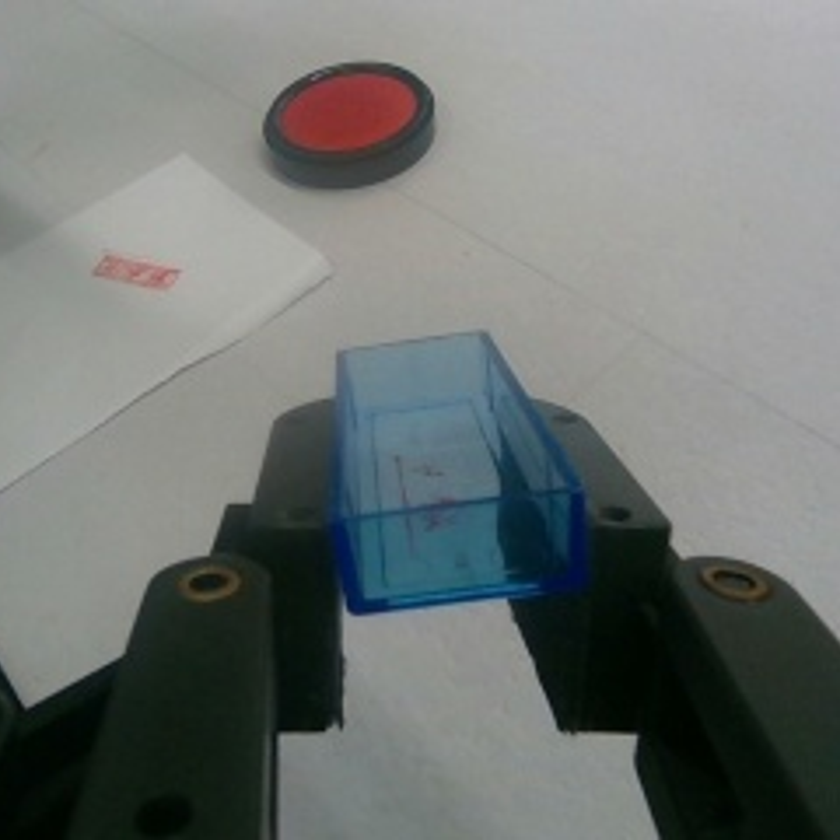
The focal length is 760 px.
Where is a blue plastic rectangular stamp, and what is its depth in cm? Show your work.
Location: (421, 505)
Endpoints: (337, 481), (563, 457)
Span in the image = √((563 - 337)² + (481 - 457)²) = 227 px
True span ≈ 2.5 cm
Depth = focal length · true span / span in the image = 760 · 2.5 / 227 = 8.4 cm
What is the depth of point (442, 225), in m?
0.274
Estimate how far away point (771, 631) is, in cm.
6.4
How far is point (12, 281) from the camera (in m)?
0.291
